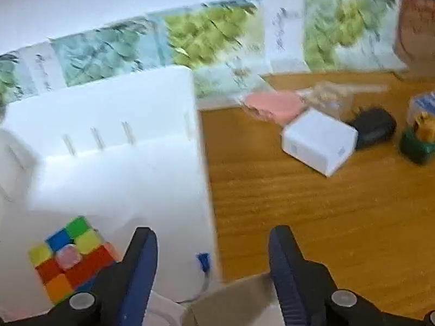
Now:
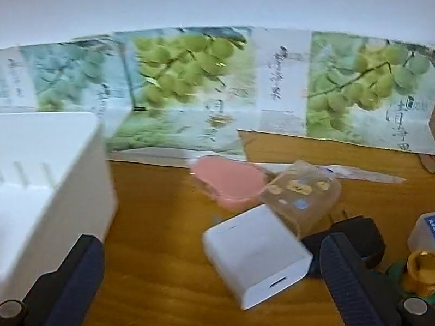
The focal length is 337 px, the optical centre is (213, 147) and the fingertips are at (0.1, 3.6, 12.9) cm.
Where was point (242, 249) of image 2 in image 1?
[314, 135]
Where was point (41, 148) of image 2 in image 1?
[121, 107]
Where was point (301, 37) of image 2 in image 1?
out of view
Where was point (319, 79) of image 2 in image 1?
[311, 29]
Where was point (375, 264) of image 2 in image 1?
[392, 133]
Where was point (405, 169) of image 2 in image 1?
[387, 81]
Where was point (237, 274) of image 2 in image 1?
[320, 149]
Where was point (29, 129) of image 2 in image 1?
[106, 93]
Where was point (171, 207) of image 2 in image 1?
[237, 131]
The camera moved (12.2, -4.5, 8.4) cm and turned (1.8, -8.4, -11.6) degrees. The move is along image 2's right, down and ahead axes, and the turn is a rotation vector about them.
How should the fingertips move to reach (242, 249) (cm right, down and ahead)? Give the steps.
In image 1: (314, 135)
Lens distortion: small
With the camera's turn undone = (314, 135) rotated by (-1.8, 8.4, 11.6) degrees = (370, 172)
Disparity in x = 370 - 242 = 128 px
Pixels from centre = 370 - 213 = 157 px
Depth = (focal length * move right - pixels from centre * move ahead) / disparity = (337 * 12.2 - 157 * 8.4) / 128 = (4111.4 - 1318.8) / 128 = 2792.6 / 128 = 21.8 cm
Right of the camera: about 2.0 cm
Down from the camera: about 6.8 cm
Offset = (right, down, depth) - fingertips = (2.0, 6.8, 21.8) - (0.1, 3.6, 12.9) = (1.9, 3.2, 8.9) cm
Would closing now pinch that exact spot? no
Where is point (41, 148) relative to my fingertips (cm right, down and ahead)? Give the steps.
In image 1: (121, 107)
Lens distortion: too large to triangulate
Depth by eye: about 27.8 cm
Right of the camera: about -15.6 cm
Down from the camera: about 0.1 cm
Offset = (right, down, depth) - fingertips = (-15.6, 0.1, 27.8) - (0.1, 3.6, 12.9) = (-15.7, -3.5, 14.9) cm
Would closing now pinch that exact spot? no
